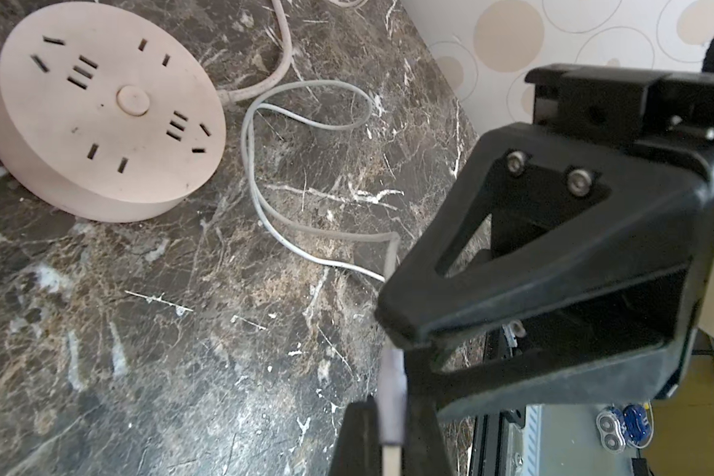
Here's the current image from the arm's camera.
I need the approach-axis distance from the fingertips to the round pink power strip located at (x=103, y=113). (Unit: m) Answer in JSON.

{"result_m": 0.123}

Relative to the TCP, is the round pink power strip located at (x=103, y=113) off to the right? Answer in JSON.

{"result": false}

